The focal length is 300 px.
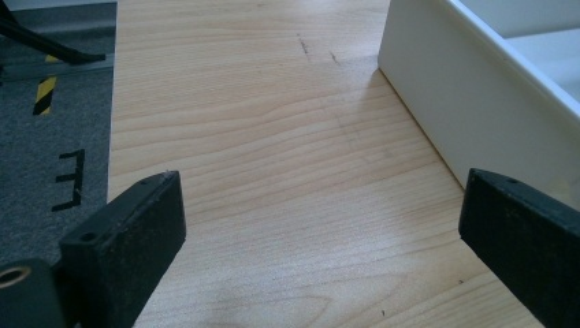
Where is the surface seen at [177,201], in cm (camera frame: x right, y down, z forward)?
(-3.3, 1.1, 8.7)

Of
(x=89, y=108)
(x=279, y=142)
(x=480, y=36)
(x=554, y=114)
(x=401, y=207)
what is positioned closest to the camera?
(x=554, y=114)

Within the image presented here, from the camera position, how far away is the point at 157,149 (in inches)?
7.25

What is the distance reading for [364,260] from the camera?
5.94 inches

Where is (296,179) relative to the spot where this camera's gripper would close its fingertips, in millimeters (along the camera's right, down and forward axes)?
(-6, 2, 63)

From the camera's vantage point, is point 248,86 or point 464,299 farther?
point 248,86

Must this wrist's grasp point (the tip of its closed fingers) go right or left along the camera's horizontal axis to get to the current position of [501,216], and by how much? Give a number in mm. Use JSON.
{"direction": "right", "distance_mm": 47}

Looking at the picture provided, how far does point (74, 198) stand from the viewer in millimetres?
765

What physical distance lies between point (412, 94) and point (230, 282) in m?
0.164

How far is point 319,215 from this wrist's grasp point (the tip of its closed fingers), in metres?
0.055

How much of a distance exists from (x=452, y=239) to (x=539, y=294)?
0.309 ft

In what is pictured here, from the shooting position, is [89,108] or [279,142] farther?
[89,108]

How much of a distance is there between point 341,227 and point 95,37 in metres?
1.334

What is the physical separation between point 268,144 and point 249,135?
0.047ft

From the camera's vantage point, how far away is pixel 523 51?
10.16 inches

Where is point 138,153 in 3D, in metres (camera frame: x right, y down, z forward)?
(-0.093, -0.006, 0.182)

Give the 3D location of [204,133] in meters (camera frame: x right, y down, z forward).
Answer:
(-0.056, -0.020, 0.193)

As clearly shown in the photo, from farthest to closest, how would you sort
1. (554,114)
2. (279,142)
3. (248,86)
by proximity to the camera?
(248,86), (279,142), (554,114)

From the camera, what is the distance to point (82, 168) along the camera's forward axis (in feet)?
2.672

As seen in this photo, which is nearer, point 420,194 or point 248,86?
point 420,194

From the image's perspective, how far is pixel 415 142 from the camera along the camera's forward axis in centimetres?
19.6

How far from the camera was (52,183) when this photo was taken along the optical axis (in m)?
0.787

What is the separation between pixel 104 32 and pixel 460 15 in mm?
1358

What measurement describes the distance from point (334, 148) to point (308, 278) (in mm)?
83

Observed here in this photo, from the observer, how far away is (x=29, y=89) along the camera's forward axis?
3.197 feet

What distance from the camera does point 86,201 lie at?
2.500ft

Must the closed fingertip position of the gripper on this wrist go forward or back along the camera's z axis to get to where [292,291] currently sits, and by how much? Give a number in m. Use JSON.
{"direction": "forward", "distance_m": 0.028}
